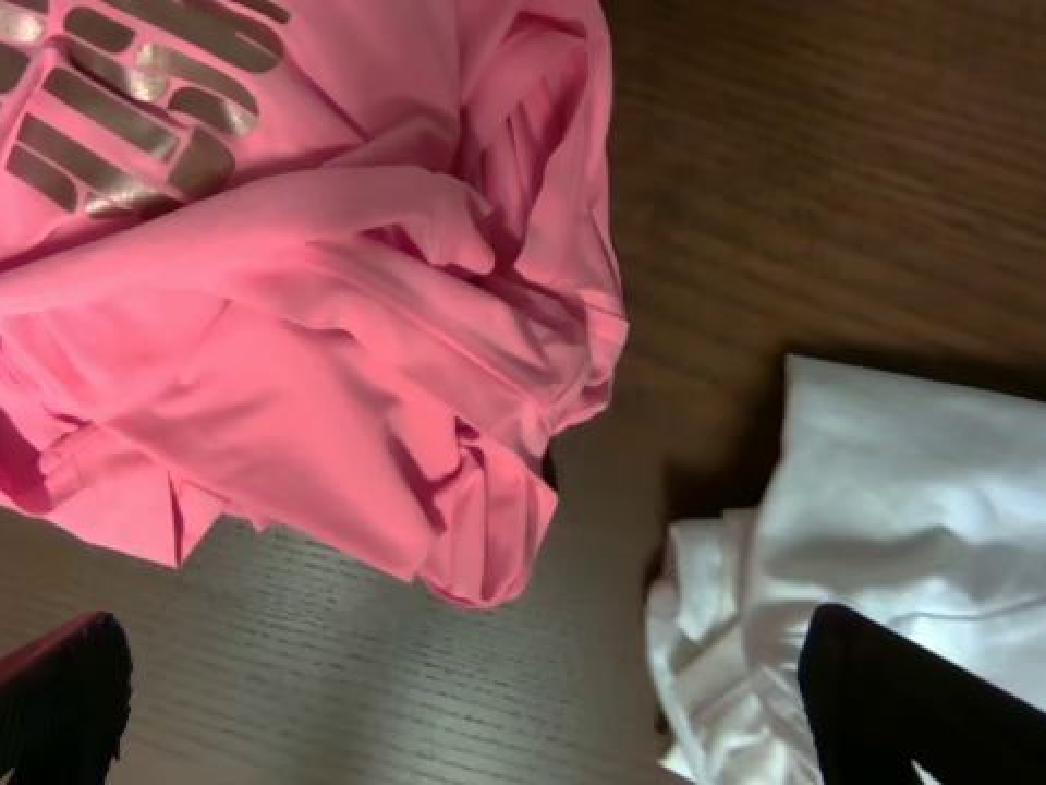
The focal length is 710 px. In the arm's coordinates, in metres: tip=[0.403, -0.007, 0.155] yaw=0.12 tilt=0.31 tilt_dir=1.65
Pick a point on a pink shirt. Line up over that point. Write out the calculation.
Pink shirt: pixel (186, 275)
Spot straight below the gripper: (441, 438)
Offset right in the image ≈ -0.077 m
Offset up in the image ≈ 0.051 m
Image right, in the arm's axes = (cos(yaw), sin(yaw)) = (cos(0.12), sin(0.12)) = (0.993, 0.120)
Image up, in the arm's axes = (-sin(yaw), cos(yaw)) = (-0.120, 0.993)
Move = offset right × image right + offset up × image up = -0.077 × (0.993, 0.120) + 0.051 × (-0.120, 0.993) = (-0.083, 0.041) m
Target = tip + move = (0.403, -0.007) + (-0.083, 0.041) = (0.320, 0.034) m
Distance to move = √((-0.083)² + 0.041²) = 0.093 m
Already lined up (within 0.02 m)? 0.093 ≥ 0.02, so no
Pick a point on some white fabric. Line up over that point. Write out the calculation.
White fabric: pixel (946, 520)
Spot straight below the gripper: (441, 438)
Offset right in the image ≈ 0.174 m
Offset up in the image ≈ -0.029 m
Image right, in the arm's axes = (cos(yaw), sin(yaw)) = (cos(0.12), sin(0.12)) = (0.993, 0.120)
Image up, in the arm's axes = (-sin(yaw), cos(yaw)) = (-0.120, 0.993)
Move = offset right × image right + offset up × image up = 0.174 × (0.993, 0.120) + (-0.029) × (-0.120, 0.993) = (0.176, -0.008) m
Target = tip + move = (0.403, -0.007) + (0.176, -0.008) = (0.579, -0.015) m
Distance to move = √(0.176² + (-0.008)²) = 0.176 m
Already lined up (within 0.02 m)? 0.176 ≥ 0.02, so no
